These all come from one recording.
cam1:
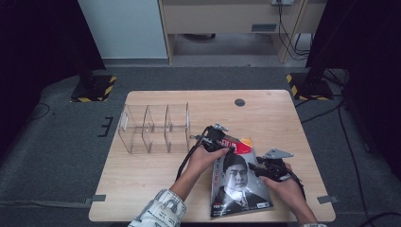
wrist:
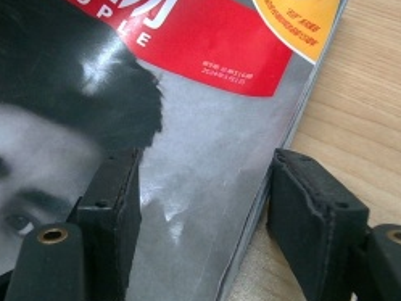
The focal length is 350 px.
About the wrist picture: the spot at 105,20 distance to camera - 144 mm
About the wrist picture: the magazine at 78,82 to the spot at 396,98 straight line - 118 mm
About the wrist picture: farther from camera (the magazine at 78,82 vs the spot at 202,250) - The magazine at 78,82
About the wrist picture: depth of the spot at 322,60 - 145 mm
